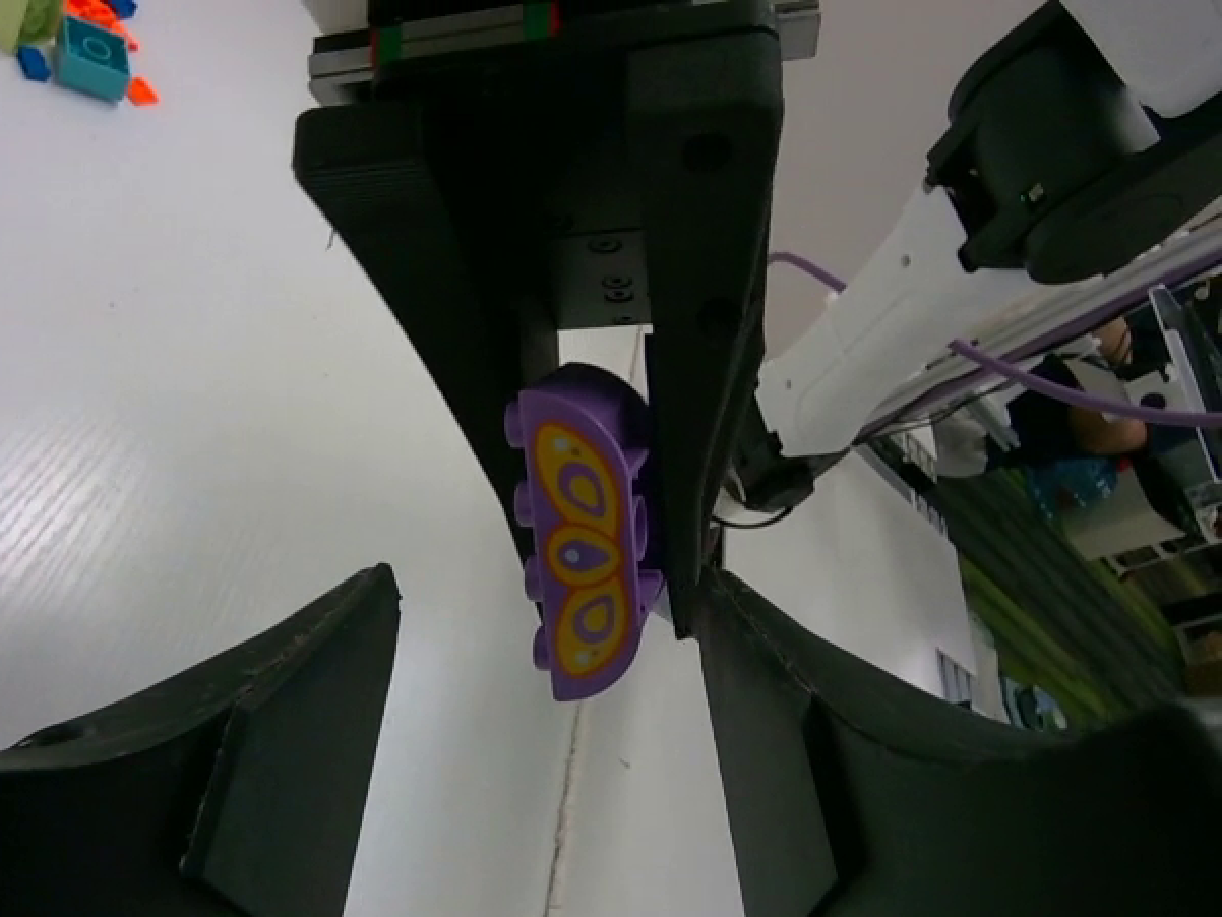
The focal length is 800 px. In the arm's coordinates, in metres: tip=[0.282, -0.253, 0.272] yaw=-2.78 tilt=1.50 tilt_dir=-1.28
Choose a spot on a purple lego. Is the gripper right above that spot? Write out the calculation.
Purple lego: at (578, 425)
Where the gripper would land: (141, 828)
Error right in the image ≈ -0.008 m, after correcting for the viewing angle (in raw pixels, the point is right of the landing spot)
Error up in the image ≈ 0.022 m
Image right, in the arm's axes = (cos(yaw), sin(yaw)) = (cos(-2.78), sin(-2.78)) = (-0.935, -0.354)
Image up, in the arm's axes = (-sin(yaw), cos(yaw)) = (0.354, -0.935)
Move = error right × image right + error up × image up = -0.008 × (-0.935, -0.354) + 0.022 × (0.354, -0.935) = (0.015, -0.018) m
New position = tip + move = (0.282, -0.253) + (0.015, -0.018) = (0.297, -0.271) m
Length of the move = √(0.015² + (-0.018)²) = 0.023 m
Lined up (within 0.02 m)? 0.023 ≥ 0.02, so no
